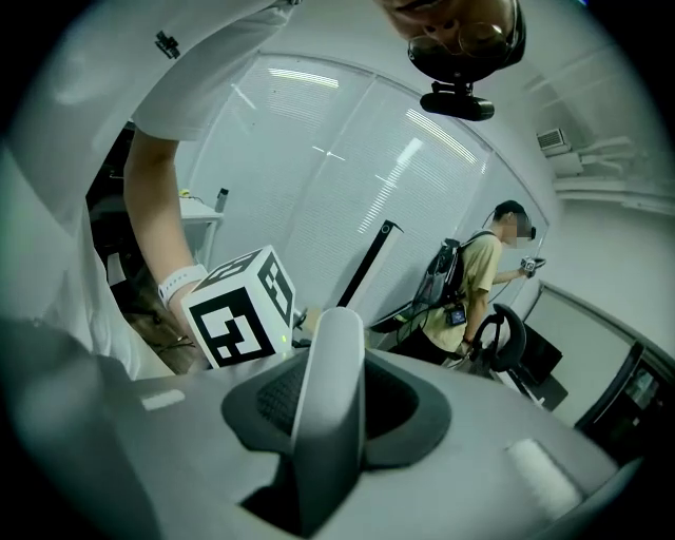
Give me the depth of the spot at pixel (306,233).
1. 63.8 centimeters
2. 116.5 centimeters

2

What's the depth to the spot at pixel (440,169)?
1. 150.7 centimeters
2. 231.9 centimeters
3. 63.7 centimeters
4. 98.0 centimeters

4

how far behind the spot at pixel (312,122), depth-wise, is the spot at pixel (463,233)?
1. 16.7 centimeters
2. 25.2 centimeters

1

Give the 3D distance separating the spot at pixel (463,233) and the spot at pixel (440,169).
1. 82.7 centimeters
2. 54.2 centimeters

2

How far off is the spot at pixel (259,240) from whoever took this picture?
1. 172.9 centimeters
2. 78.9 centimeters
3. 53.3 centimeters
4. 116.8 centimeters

4

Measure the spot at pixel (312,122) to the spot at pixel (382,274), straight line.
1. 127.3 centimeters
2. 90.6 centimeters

1

